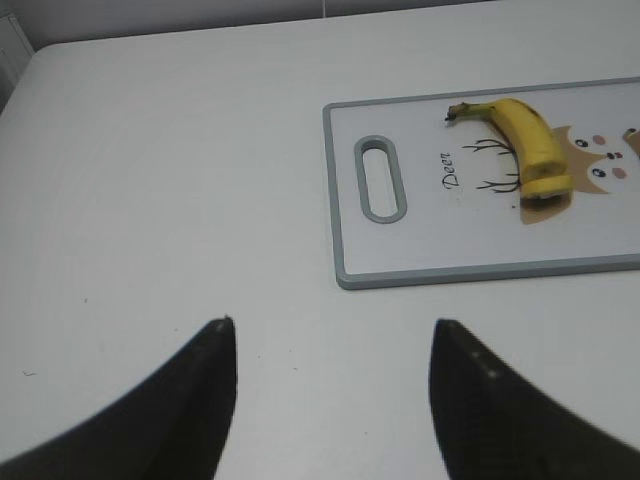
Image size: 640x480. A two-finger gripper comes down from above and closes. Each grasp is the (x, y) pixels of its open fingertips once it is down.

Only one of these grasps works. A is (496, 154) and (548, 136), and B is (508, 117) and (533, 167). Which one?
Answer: A

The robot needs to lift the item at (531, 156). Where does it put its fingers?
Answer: [[488, 147], [566, 151]]

